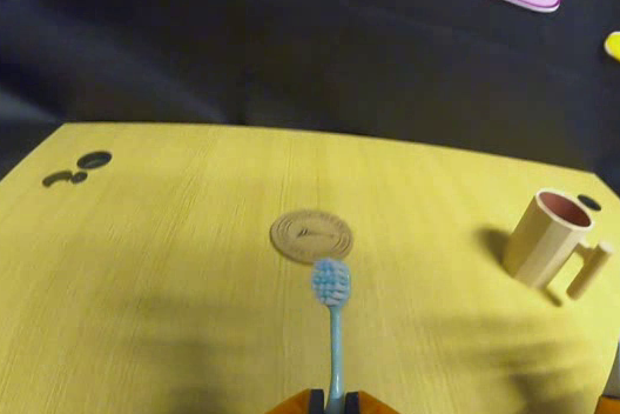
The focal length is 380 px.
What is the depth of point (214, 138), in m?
0.568
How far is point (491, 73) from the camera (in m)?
0.513
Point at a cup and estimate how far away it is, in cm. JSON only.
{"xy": [556, 221], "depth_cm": 34.8}
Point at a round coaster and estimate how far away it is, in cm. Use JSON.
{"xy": [310, 233], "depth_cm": 42.4}
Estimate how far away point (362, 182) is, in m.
0.531
